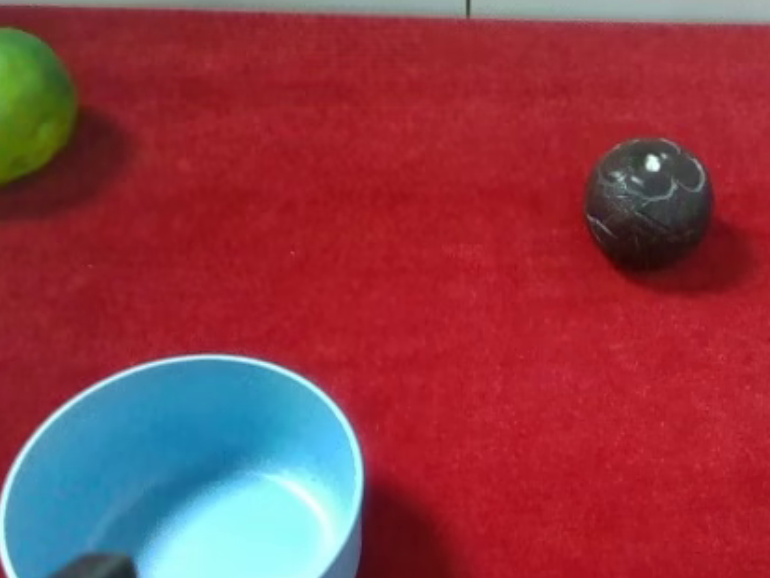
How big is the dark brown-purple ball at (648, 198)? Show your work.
True size ~ 5.7 cm
Edges: (648, 138), (648, 267)
Size in the image = 267 - 138 = 129 px
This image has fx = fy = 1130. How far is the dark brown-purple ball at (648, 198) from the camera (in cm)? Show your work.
Distance = focal length * true size / size in the image = 1130 * 5.7 / 129 = 49.9 cm
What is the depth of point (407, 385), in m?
0.480
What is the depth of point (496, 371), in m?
0.488
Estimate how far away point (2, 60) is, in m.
0.521
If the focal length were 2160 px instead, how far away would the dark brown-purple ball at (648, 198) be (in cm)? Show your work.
Distance = focal length * true size / size in the image = 2160 * 5.7 / 129 = 95.4 cm
